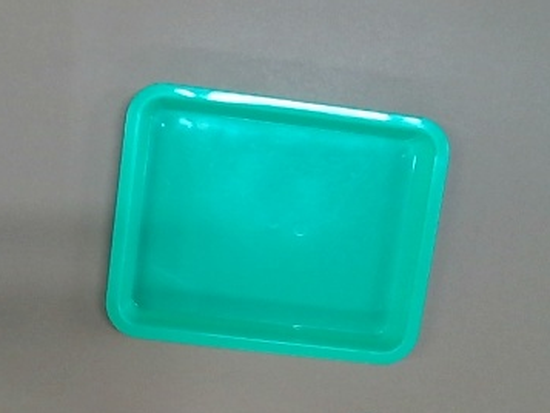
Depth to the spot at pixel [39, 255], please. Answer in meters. About 0.618 meters.
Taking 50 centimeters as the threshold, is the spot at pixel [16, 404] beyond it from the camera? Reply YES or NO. YES
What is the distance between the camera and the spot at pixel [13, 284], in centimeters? Close to 61.8 centimeters.
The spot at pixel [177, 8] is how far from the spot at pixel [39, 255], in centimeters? I'd say 29.9 centimeters.
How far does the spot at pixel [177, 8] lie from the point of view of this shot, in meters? The depth is 0.609 meters.
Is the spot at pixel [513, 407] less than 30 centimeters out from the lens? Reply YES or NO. NO
